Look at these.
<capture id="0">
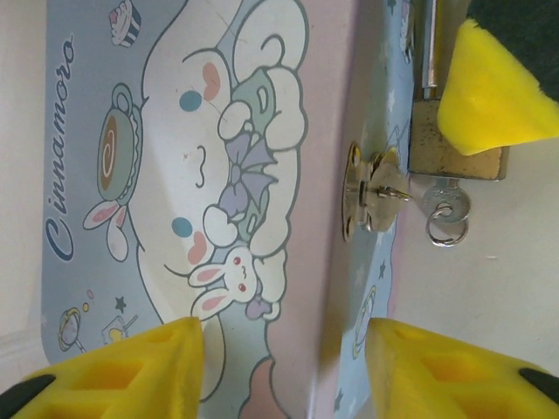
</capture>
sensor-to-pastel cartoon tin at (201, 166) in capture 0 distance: 91 mm
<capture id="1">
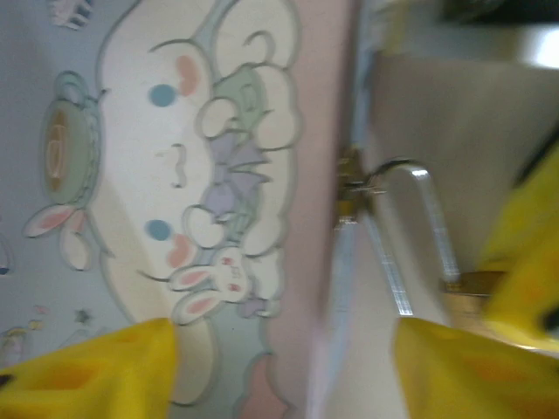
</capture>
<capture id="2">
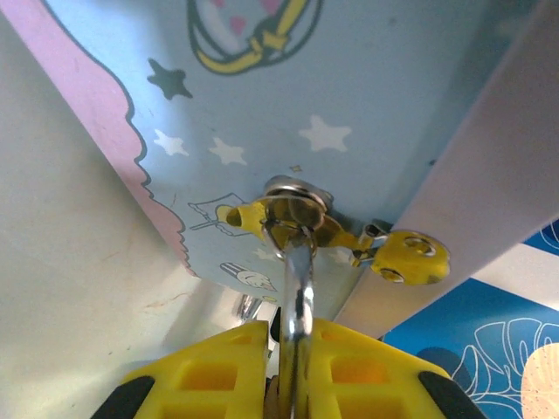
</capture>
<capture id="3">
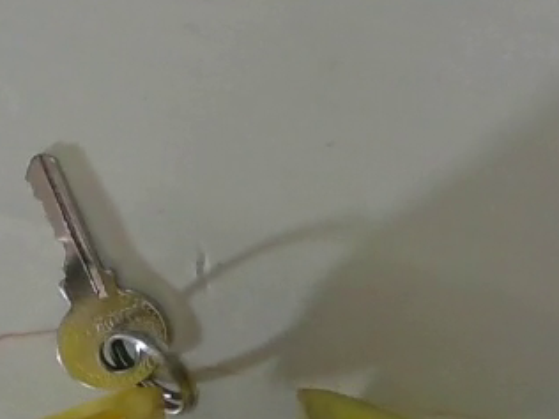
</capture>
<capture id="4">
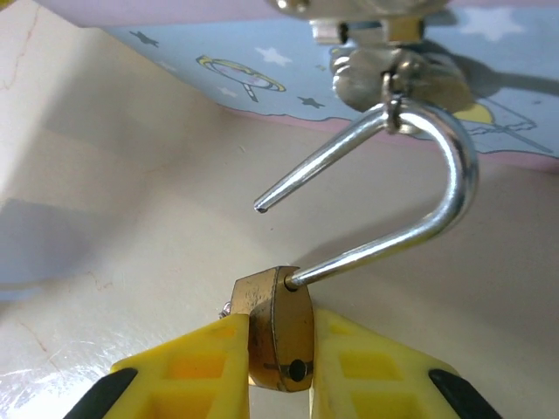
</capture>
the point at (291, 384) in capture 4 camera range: 79 mm
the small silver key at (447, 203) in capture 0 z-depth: 125 mm
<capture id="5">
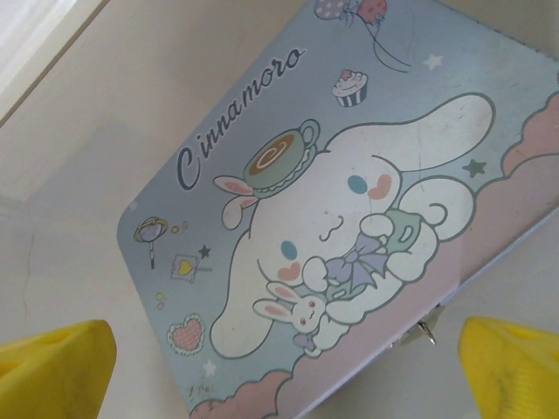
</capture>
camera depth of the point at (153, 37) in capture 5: 352 mm
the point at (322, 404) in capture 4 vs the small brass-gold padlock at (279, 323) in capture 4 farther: The small brass-gold padlock at (279, 323) in capture 4
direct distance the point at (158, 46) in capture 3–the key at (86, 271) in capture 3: 33 mm
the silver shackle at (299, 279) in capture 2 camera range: 64 mm
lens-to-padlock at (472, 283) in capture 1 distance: 127 mm
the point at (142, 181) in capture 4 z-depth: 158 mm
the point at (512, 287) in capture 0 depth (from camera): 115 mm
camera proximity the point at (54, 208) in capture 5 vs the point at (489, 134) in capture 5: The point at (489, 134) in capture 5
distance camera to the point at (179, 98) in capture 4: 155 mm
